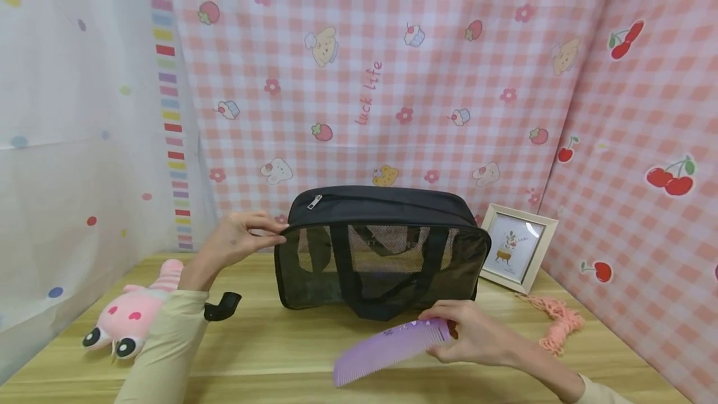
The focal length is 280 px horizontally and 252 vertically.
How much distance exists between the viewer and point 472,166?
0.680 metres

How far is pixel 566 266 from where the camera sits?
0.646 m

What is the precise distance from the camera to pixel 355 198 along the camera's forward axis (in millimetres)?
479

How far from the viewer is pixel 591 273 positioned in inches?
23.14

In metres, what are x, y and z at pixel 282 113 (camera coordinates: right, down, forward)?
(-0.168, -0.211, 0.598)

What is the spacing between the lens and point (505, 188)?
2.351 ft

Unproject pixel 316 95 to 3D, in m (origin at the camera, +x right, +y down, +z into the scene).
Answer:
(-0.095, -0.248, 0.590)

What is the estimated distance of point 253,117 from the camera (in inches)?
23.57

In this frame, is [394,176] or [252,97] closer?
[252,97]

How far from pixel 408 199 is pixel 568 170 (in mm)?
449

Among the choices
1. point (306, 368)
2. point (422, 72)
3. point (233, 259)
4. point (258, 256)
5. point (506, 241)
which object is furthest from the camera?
point (258, 256)

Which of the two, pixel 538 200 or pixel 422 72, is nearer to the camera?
pixel 422 72

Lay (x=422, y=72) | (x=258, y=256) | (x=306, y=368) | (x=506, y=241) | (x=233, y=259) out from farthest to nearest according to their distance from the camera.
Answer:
(x=258, y=256), (x=506, y=241), (x=422, y=72), (x=306, y=368), (x=233, y=259)

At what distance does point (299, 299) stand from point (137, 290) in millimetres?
296

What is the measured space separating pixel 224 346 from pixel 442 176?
0.597 meters

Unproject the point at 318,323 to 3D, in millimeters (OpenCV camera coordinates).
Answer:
(-84, 263, 545)

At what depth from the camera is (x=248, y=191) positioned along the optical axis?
2.210 feet

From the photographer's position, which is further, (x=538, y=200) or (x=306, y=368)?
(x=538, y=200)

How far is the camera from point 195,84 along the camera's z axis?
0.560 meters

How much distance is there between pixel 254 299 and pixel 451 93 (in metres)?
0.639

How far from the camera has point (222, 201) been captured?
2.228 ft

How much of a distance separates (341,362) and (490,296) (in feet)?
1.306

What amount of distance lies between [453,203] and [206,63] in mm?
557
